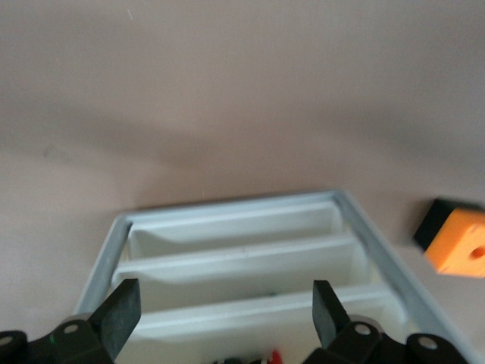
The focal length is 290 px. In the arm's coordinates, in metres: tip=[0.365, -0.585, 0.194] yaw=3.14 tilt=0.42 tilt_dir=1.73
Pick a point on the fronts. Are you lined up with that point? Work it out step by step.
Fronts: at (242, 265)
Where the gripper would land: (222, 155)
Offset right in the image ≈ 0.015 m
Offset up in the image ≈ -0.087 m
Image right, in the arm's axes = (cos(yaw), sin(yaw)) = (cos(3.14), sin(3.14)) = (-1.000, 0.002)
Image up, in the arm's axes = (-sin(yaw), cos(yaw)) = (-0.002, -1.000)
Move = offset right × image right + offset up × image up = 0.015 × (-1.000, 0.002) + (-0.087) × (-0.002, -1.000) = (-0.015, 0.087) m
New position = tip + move = (0.365, -0.585) + (-0.015, 0.087) = (0.350, -0.498) m
Distance to move = √((-0.015)² + 0.087²) = 0.088 m
Lined up (within 0.02 m)? 0.088 ≥ 0.02, so no
